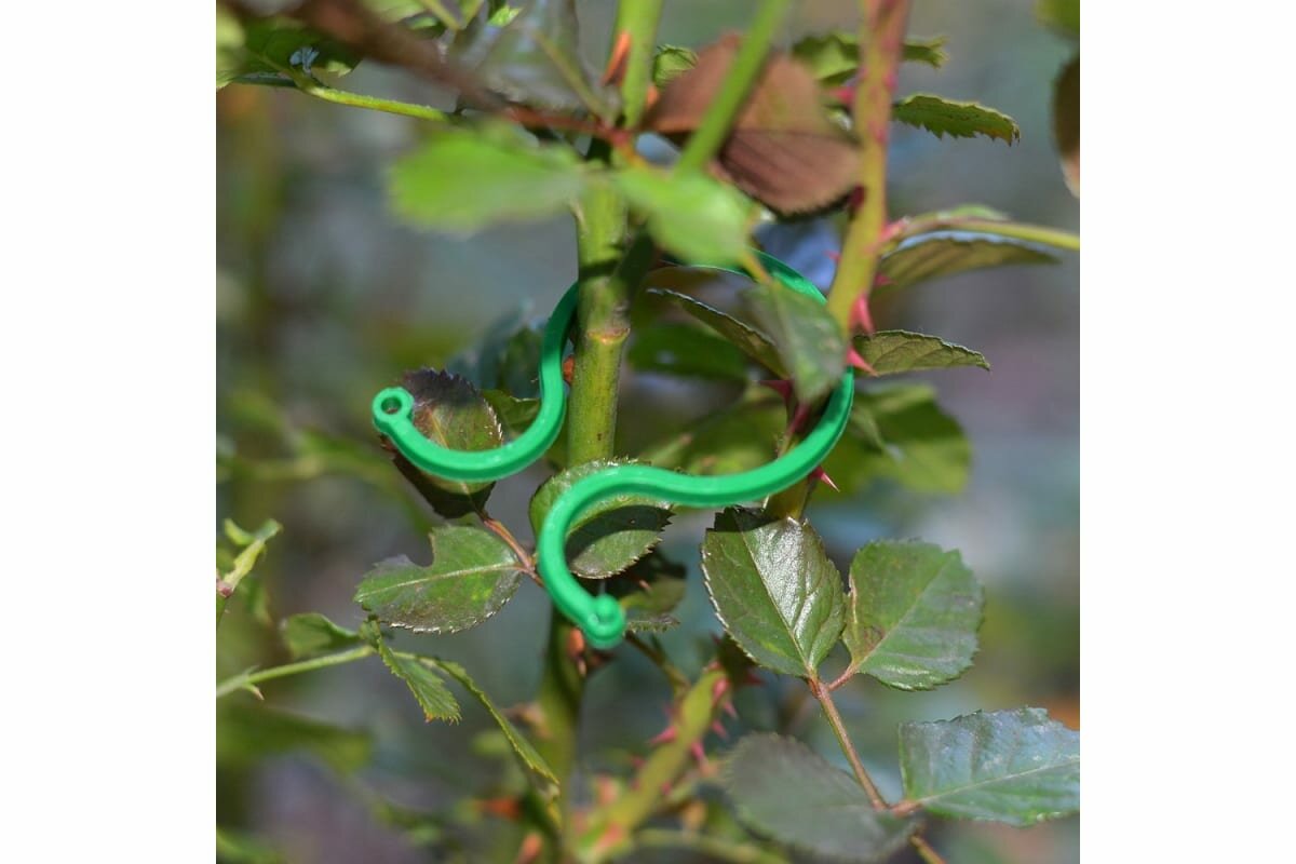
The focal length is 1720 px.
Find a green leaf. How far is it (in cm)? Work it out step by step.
Pixel: (484, 180)
Opposite edges: (390, 186), (584, 175)
Apparent size = √((584 - 390)² + (186 - 175)²) = 194 px
Real size ≈ 3.0 cm
Distance = focal length · real size / apparent size = 1720 · 3.0 / 194 = 26.6 cm
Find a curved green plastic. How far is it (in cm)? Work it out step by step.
Pixel: (610, 478)
Opposite edges: (408, 459), (840, 435)
Apparent size = √((840 - 408)² + (459 - 435)²) = 433 px
Real size ≈ 7.9 cm
Distance = focal length · real size / apparent size = 1720 · 7.9 / 433 = 31.4 cm
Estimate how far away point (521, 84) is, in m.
0.308
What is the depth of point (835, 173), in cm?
29.6
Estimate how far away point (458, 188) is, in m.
0.266
